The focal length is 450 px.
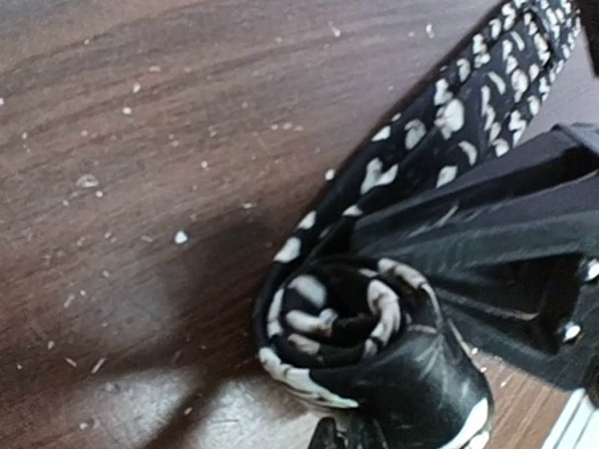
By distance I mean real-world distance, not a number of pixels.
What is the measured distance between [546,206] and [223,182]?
0.09 metres

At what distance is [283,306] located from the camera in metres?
0.11

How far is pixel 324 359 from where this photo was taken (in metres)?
0.09

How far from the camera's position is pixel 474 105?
7.57 inches

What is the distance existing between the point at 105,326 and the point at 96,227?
24 millimetres

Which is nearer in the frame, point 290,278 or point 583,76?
point 290,278

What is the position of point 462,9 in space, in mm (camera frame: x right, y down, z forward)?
(85, -114, 208)

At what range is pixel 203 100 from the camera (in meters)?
0.12

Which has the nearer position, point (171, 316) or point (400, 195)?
point (171, 316)

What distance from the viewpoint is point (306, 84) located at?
0.465 ft

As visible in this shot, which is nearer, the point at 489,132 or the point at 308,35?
the point at 308,35

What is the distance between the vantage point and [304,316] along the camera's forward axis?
10.3cm

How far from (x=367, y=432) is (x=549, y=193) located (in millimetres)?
75

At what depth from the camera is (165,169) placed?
112 millimetres

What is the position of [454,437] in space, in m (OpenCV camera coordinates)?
(0.032, 0.046, 0.085)

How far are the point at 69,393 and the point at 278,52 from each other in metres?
0.12

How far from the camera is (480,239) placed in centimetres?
10.4

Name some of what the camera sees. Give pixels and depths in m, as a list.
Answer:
- small coil [349,332]: 0.094 m
